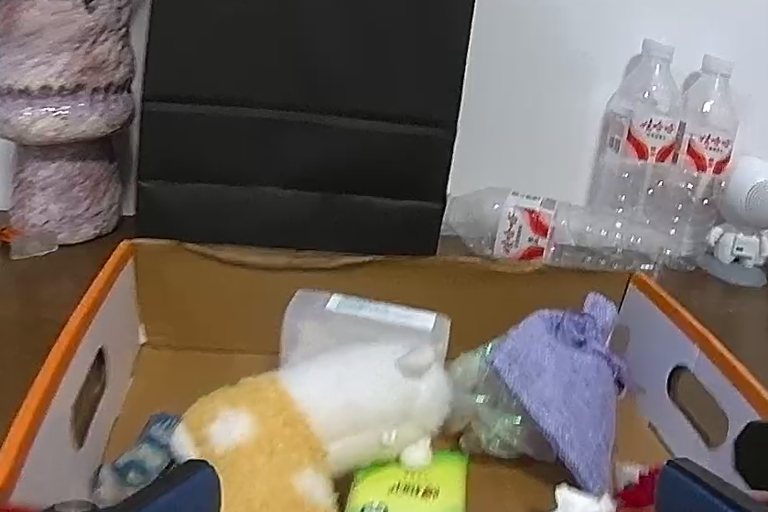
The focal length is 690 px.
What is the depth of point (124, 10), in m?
0.484
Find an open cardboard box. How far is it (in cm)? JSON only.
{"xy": [59, 380], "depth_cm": 25.1}
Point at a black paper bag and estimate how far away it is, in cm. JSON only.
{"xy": [308, 68], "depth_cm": 50.0}
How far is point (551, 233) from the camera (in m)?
0.599
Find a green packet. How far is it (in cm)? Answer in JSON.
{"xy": [412, 488], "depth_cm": 28.0}
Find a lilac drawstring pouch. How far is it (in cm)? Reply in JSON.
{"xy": [567, 388], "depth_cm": 33.9}
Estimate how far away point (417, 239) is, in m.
0.565
